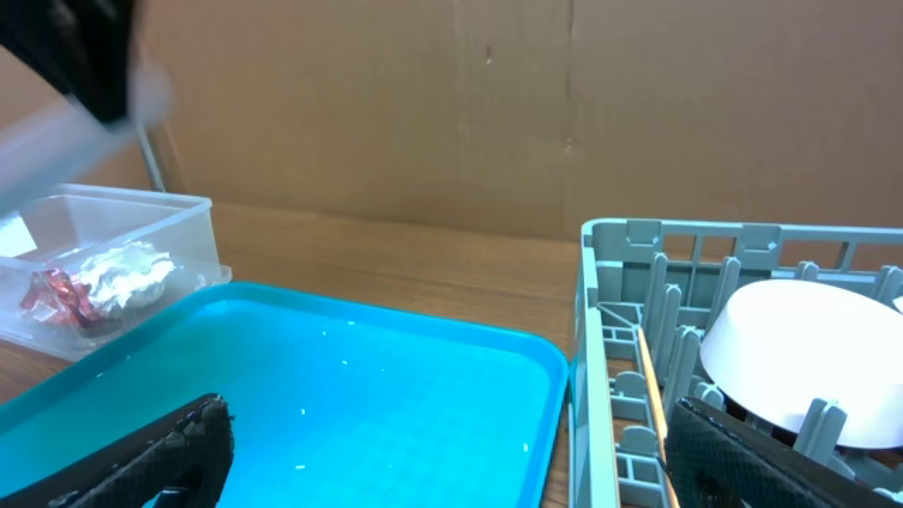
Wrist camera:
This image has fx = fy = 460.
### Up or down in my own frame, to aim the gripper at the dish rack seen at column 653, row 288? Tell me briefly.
It's down in the gripper's frame.

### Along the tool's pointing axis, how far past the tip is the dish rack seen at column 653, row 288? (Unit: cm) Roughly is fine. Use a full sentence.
The dish rack seen at column 653, row 288 lies ahead of the gripper tips, along the gripper axis, by 28 centimeters.

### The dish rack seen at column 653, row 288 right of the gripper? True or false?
True

